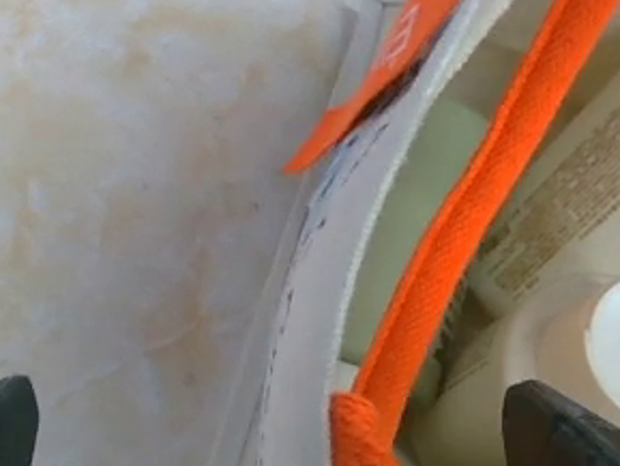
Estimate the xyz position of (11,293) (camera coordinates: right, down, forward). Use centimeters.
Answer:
(-12.5, 2.5, 34.5)

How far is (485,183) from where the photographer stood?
0.247m

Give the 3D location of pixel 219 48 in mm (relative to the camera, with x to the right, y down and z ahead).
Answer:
(-44, -89, 413)

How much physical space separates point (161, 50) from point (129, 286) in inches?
4.65

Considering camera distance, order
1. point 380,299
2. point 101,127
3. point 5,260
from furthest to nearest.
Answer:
point 101,127 > point 5,260 > point 380,299

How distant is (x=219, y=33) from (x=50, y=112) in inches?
3.66

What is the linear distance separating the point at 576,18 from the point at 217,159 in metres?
0.204

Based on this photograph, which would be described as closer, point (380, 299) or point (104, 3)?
point (380, 299)

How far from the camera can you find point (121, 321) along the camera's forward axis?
1.163ft

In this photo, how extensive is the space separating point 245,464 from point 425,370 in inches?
3.38

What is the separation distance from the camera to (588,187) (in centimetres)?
33.2

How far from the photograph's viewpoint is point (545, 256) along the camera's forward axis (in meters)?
0.348

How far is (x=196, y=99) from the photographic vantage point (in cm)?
40.0

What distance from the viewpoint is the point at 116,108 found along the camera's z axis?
0.386 metres

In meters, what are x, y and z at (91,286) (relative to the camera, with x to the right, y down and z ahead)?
(-0.094, 0.023, 0.356)

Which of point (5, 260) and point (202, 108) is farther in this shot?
point (202, 108)

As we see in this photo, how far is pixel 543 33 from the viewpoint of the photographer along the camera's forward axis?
23.1 cm

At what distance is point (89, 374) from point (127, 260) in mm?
53

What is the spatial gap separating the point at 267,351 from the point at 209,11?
17.0 cm

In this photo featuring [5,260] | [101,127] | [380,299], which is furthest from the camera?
[101,127]

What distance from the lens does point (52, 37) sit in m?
0.389

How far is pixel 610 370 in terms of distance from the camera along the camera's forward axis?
0.232 meters

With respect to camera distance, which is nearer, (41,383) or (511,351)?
(511,351)
